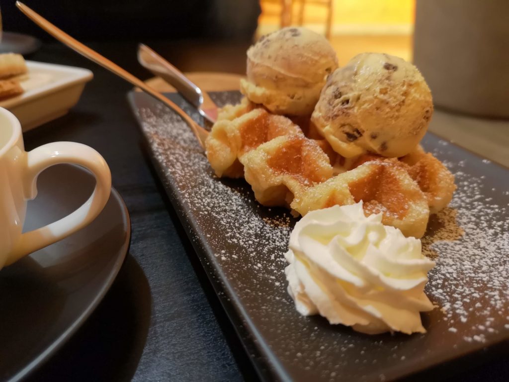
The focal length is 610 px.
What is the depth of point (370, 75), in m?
0.256
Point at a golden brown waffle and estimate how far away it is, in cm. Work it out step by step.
Pixel: (316, 175)
Edges: (209, 137), (447, 202)
Size in the image = √((447 − 209)² + (202 − 137)²) = 247 px
True size ≈ 10.7 cm
Depth = focal length × true size ÷ size in the image = 610 × 10.7 ÷ 247 = 26.4 cm
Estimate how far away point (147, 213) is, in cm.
28.0
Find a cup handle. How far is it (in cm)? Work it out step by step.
Pixel: (76, 216)
Edges: (8, 264), (85, 146)
Size in the image = √((85 − 8)² + (264 − 146)²) = 141 px
True size ≈ 4.9 cm
Depth = focal length × true size ÷ size in the image = 610 × 4.9 ÷ 141 = 21.2 cm
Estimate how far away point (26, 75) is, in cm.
36.5
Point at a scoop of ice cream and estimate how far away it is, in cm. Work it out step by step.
Pixel: (375, 107)
Edges: (312, 120), (430, 94)
Size in the image = √((430 − 312)² + (120 − 94)²) = 121 px
True size ≈ 5.1 cm
Depth = focal length × true size ÷ size in the image = 610 × 5.1 ÷ 121 = 25.7 cm
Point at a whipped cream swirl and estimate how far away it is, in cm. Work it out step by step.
Pixel: (358, 271)
Edges: (291, 236), (431, 309)
Size in the image = √((431 − 291)² + (309 − 236)²) = 158 px
True size ≈ 5.4 cm
Depth = focal length × true size ÷ size in the image = 610 × 5.4 ÷ 158 = 20.8 cm
